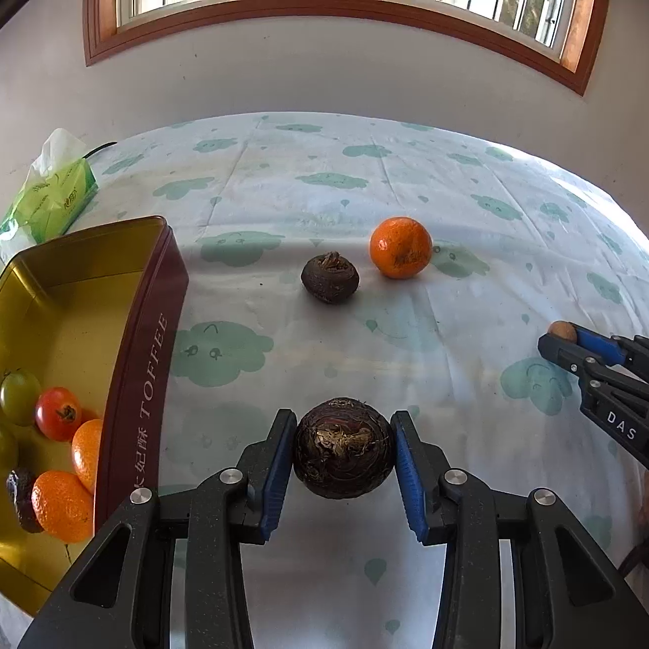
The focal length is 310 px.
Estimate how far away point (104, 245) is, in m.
0.17
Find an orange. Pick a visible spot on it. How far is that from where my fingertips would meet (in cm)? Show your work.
Where the fingertips would meet: at (341, 418), depth ≈ 13.1 cm
Orange: at (400, 248), depth ≈ 18.8 cm
Ahead = object depth - fingertip depth = 18.8 - 13.1 = 5.7 cm
Right of the fingertips ≈ 3.7 cm
Down from the fingertips ≈ -9.2 cm
Total distance = √(ahead² + right² + down²) = √(5.7² + 3.7² + (-9.2)²) = 11.4 cm
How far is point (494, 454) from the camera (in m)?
0.15
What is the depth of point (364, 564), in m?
0.11
